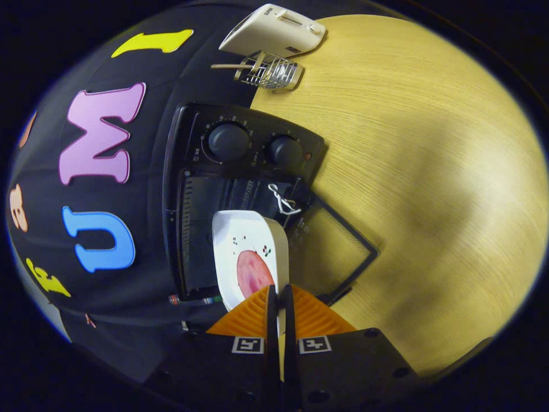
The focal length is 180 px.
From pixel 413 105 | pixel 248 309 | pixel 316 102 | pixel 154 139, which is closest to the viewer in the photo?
pixel 248 309

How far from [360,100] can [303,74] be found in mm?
139

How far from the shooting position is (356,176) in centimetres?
20.3

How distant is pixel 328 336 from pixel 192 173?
167mm

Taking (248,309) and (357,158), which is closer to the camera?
(248,309)

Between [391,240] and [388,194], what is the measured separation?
0.060m

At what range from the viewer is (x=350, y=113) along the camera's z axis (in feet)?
0.657

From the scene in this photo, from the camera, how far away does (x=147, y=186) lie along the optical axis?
0.495m

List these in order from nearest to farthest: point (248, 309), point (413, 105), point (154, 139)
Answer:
point (248, 309) → point (413, 105) → point (154, 139)

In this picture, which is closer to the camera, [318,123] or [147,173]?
[318,123]

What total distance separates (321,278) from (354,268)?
56 mm

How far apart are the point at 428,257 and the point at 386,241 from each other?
5.9 centimetres

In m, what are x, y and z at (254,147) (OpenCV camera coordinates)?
(-0.019, -0.063, 0.167)

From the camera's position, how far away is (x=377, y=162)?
0.605 feet

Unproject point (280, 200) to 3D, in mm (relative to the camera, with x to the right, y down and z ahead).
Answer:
(7, -7, 219)

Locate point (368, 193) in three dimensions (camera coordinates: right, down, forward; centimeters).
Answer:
(10.9, -1.7, 19.4)

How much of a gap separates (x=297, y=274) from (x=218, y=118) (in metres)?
0.250

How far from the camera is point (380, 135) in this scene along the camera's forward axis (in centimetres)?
17.8

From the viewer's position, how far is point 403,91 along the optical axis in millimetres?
141

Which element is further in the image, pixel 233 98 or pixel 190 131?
pixel 233 98

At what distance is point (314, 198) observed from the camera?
21.4 cm

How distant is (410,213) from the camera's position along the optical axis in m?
0.161

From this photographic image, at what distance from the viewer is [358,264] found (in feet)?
0.618
